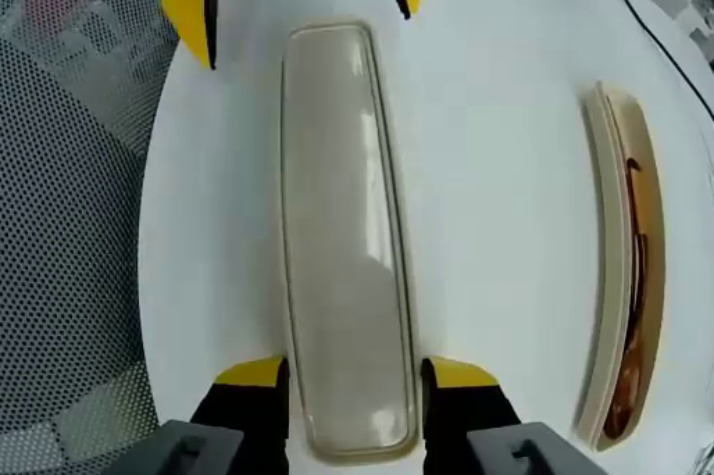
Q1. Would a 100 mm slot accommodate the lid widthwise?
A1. yes

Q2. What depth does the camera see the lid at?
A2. 130 mm

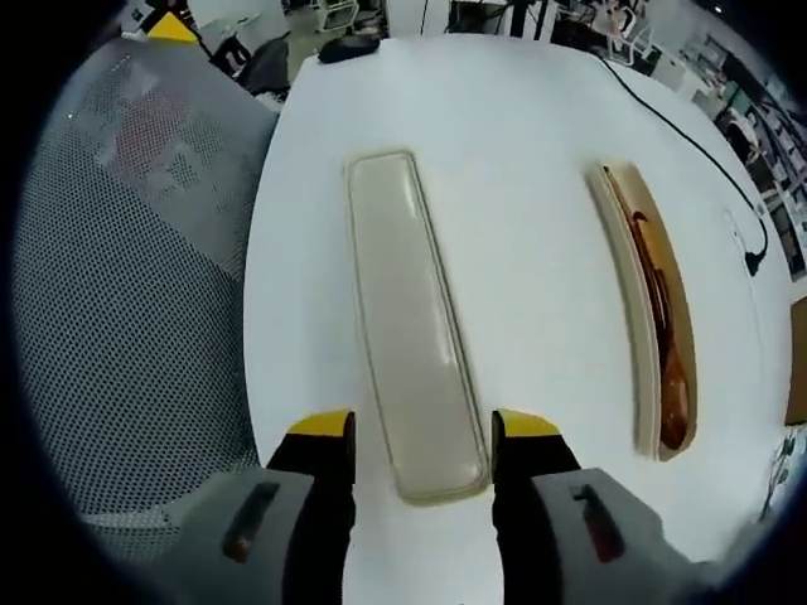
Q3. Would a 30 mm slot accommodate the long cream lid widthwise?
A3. no

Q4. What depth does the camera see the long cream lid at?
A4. 151 mm

